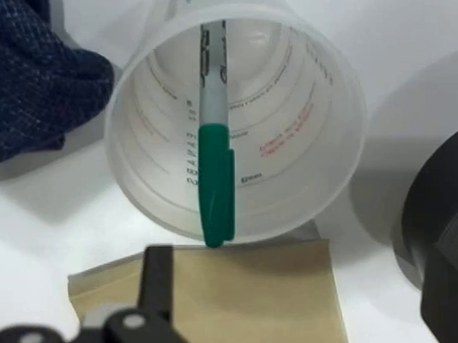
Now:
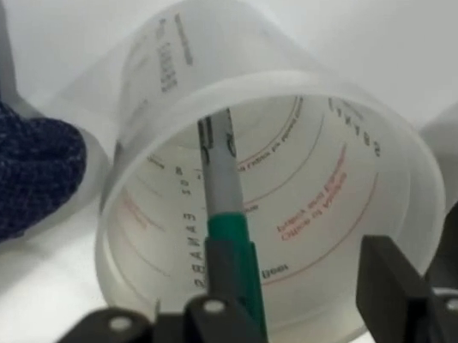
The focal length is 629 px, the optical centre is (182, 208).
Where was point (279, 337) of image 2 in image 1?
[249, 228]
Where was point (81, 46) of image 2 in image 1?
out of view
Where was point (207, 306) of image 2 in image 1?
on the gripper
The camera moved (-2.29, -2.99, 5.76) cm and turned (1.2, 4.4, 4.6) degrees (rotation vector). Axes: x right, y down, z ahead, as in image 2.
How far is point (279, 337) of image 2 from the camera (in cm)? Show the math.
In image 1: (249, 228)
Lens distortion: small
With the camera's turn undone = (249, 228) rotated by (-1.2, -4.4, -4.6) degrees = (202, 238)
Disparity in y = 238 - 337 = -99 px
Pixels from centre = 238 - 208 = 30 px
Depth = (focal length · move down - pixels from centre · move ahead) / disparity = (629 · (-2.99) - 30 · 5.76) / (-99) = (-1880.71 - 172.8) / (-99) = -2053.51 / (-99) = 20.7 cm
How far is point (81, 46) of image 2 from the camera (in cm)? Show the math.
In image 1: out of view, so can't triangulate
Estimated depth ≈ 23.8 cm
